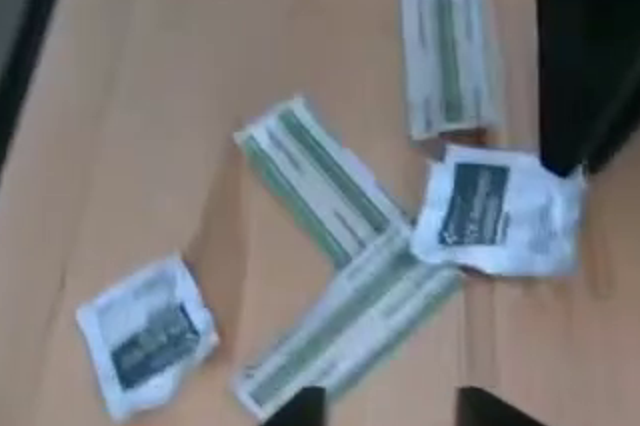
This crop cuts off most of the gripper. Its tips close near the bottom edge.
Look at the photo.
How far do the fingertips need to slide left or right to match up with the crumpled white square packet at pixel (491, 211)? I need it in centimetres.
Right by 4.4 cm.
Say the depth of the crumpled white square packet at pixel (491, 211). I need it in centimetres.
23.5 cm.
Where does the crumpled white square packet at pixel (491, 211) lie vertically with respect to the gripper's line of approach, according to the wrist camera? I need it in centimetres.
Up by 0.4 cm.
